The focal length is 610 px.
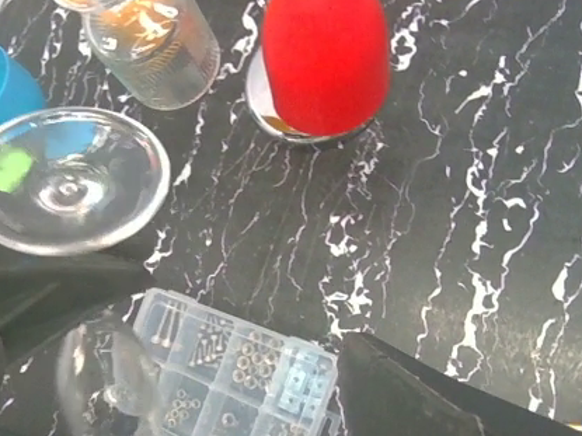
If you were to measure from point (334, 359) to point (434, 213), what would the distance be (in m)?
0.161

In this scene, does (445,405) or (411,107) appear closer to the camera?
(445,405)

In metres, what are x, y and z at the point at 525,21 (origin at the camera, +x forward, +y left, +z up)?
(0.607, -0.205, 0.175)

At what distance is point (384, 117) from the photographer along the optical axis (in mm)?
618

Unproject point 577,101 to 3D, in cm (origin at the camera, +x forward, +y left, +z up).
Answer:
(57.5, -23.7, 9.7)

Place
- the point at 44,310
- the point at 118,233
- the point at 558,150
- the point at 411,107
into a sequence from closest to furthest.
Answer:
1. the point at 118,233
2. the point at 44,310
3. the point at 558,150
4. the point at 411,107

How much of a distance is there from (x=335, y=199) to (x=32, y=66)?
456 mm

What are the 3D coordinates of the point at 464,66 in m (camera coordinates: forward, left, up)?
(0.611, -0.155, 0.138)

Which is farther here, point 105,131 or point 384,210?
point 384,210

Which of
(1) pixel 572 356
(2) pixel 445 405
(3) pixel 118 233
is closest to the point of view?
(2) pixel 445 405

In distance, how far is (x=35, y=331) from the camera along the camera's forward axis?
0.741 feet

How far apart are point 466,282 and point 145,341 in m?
0.298

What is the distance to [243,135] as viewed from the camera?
0.656 meters

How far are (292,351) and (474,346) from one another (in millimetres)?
151

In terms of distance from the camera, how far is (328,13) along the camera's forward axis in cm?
36.1

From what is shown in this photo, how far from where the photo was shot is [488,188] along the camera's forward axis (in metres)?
0.573

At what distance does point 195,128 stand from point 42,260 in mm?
481

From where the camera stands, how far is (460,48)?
0.617 meters

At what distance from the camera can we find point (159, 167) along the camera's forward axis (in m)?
0.214

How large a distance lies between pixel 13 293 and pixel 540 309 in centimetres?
44.4

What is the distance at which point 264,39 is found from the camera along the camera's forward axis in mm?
391

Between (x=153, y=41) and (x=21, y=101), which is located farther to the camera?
(x=21, y=101)

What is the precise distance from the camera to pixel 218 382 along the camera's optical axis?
54.8cm
